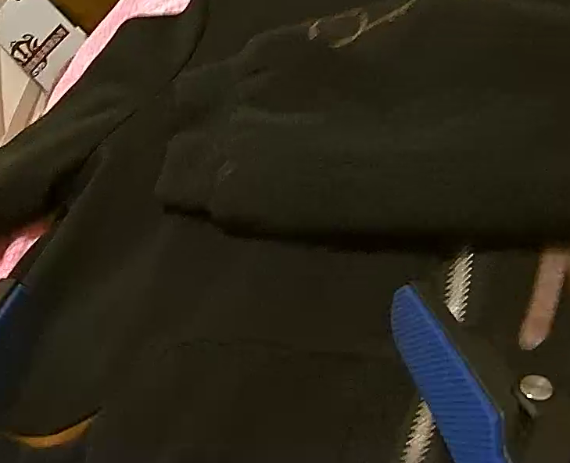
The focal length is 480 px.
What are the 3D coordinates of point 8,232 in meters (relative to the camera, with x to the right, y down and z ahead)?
(-0.195, 0.006, 0.303)

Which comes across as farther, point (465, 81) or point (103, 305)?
point (103, 305)

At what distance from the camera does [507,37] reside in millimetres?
175

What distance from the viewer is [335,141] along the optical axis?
19.8cm

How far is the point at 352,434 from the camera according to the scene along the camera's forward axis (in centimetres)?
13.8

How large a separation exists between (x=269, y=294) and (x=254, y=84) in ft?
0.366

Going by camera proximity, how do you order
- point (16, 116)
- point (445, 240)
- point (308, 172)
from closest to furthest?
point (445, 240) → point (308, 172) → point (16, 116)

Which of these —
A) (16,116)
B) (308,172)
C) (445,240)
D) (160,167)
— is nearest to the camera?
(445,240)

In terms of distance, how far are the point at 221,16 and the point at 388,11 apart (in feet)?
0.412

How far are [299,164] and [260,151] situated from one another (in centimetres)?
2.2

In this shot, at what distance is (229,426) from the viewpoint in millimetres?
156

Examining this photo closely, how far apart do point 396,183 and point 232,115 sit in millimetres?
97

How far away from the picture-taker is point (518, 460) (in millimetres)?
65

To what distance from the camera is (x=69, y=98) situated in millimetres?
314

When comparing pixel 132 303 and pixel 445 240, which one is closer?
pixel 445 240

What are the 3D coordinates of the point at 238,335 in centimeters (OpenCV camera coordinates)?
(-1.6, 3.9, 17.4)

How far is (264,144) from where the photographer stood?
214 millimetres

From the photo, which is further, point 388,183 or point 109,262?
point 109,262

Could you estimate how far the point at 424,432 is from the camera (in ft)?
0.423

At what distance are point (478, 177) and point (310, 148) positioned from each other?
0.074 metres

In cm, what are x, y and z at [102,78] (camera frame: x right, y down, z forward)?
(-12.3, -10.3, 29.9)

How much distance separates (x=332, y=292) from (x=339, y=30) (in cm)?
11.9

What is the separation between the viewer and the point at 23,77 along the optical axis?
1.624 meters
